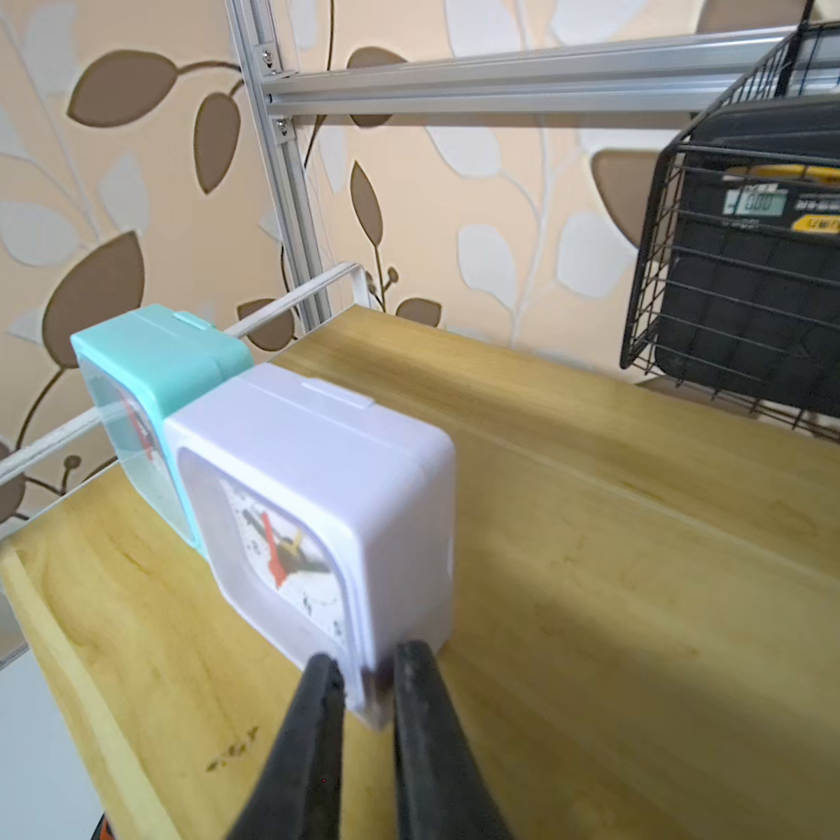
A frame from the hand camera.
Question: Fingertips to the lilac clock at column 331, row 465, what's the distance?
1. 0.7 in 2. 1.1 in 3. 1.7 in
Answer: 3

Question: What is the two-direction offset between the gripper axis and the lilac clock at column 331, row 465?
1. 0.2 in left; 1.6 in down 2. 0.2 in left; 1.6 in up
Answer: 2

